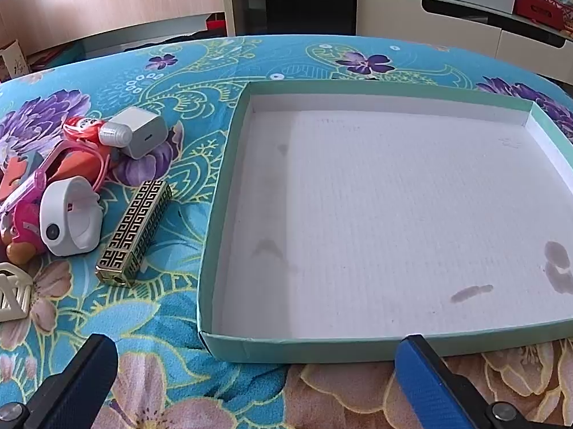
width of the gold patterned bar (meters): 0.023
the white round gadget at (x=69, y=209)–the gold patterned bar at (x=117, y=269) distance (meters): 0.058
